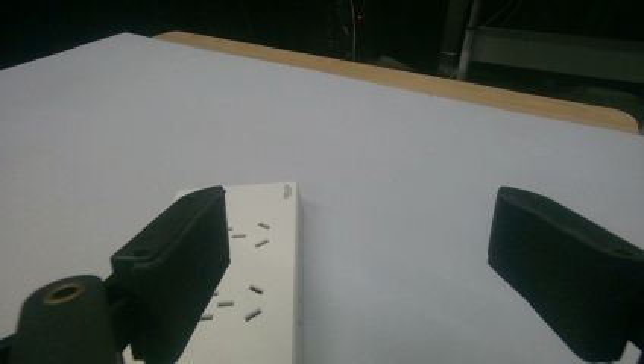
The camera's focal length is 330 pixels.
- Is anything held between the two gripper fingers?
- No, the fingers are spread apart and nothing is gripped between them.
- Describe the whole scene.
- Two dark gripper fingers reach in from the left and right over a table with a pale, plain surface. A white power strip with slotted outlets lies on the table, partly hidden by the left finger. Behind it is a wood-coloured edge and a dark background.
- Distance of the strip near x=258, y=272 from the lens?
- 0.182 meters
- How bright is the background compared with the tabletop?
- The background is very dark, while the tabletop is much brighter.
